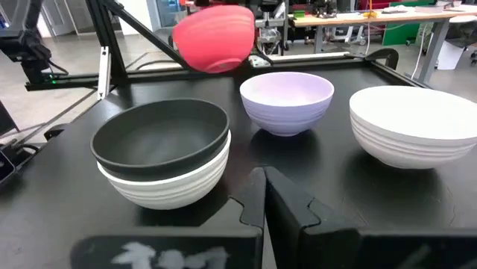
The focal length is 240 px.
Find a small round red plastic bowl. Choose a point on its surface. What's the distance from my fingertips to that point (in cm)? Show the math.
Where the fingertips would meet: pixel (262, 177), depth ~ 10.9 cm
Small round red plastic bowl: pixel (214, 33), depth ~ 36.1 cm
Ahead = object depth - fingertip depth = 36.1 - 10.9 = 25.2 cm
Right of the fingertips ~ -4.8 cm
Down from the fingertips ~ -17.1 cm
Total distance = sqrt(ahead**2 + right**2 + down**2) = sqrt(25.2**2 + (-4.8)**2 + (-17.1)**2) = 30.8 cm
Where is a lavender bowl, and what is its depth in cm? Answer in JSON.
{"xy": [285, 96], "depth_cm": 45.2}
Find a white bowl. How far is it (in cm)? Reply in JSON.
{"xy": [414, 126], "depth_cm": 35.1}
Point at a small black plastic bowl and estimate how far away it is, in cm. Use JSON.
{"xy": [161, 138], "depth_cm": 32.7}
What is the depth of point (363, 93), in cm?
34.9
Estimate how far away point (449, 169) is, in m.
0.30
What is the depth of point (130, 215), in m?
0.28
